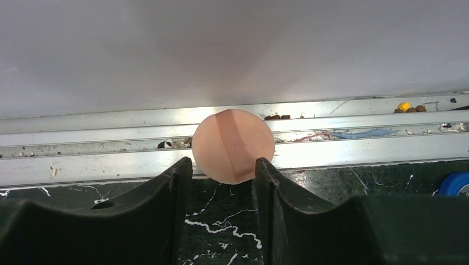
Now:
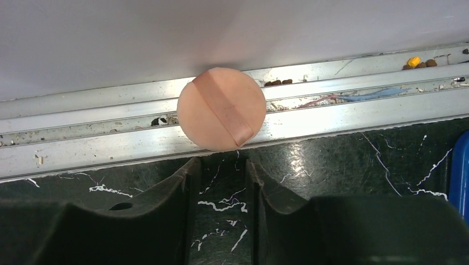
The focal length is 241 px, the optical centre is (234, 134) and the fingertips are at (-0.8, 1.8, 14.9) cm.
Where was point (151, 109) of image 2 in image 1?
[159, 132]
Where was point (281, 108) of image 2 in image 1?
[277, 140]
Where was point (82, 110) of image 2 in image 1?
[97, 130]
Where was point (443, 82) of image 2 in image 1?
[430, 127]
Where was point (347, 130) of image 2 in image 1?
[337, 165]
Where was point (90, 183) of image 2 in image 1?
[96, 196]
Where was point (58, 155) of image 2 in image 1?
[70, 168]
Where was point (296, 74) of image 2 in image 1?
[294, 111]
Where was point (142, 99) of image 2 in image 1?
[152, 123]
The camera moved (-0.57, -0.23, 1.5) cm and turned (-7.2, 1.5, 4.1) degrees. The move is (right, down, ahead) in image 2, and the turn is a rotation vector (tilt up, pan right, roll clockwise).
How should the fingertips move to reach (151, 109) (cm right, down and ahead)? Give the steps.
Same point in image 1: (159, 132)
Lens distortion: small
Without the rotation = (159, 132) rotated by (7.2, -1.5, -4.1) degrees = (150, 107)
Shift in y = 107 − 109 = -2 px, too small to triangulate
Estimated depth ≈ 17.2 cm
Right of the camera = (x − centre x) × depth / focal length = (151 − 234) × 17.2 / 241 = -5.9 cm
Down from the camera = (y − centre y) × depth / focal length = (109 − 134) × 17.2 / 241 = -1.8 cm
Offset = (right, down, depth) − fingertips = (-5.9, -1.8, 17.2) − (-0.8, 1.8, 14.9) = (-5.1, -3.6, 2.3) cm
Is that point where the fingertips would close? no
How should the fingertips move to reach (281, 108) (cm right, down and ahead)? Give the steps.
Same point in image 1: (277, 140)
Lens distortion: small
Without the rotation = (277, 140) rotated by (7.2, -1.5, -4.1) degrees = (270, 107)
Shift in x = 270 − 281 = -11 px
Pixels from centre = 270 − 234 = 36 px
Depth = (focal length × move right − pixels from centre × move ahead) / shift = (241 × (-0.57) − 36 × 1.5) / (-11) = (-137.37 − 54) / (-11) = -191.37 / (-11) = 17.4 cm
Right of the camera = (x − centre x) × depth / focal length = (281 − 234) × 17.4 / 241 = 3.4 cm
Down from the camera = (y − centre y) × depth / focal length = (108 − 134) × 17.4 / 241 = -1.9 cm
Offset = (right, down, depth) − fingertips = (3.4, -1.9, 17.4) − (-0.8, 1.8, 14.9) = (4.2, -3.7, 2.5) cm
Is that point where the fingertips would close? no
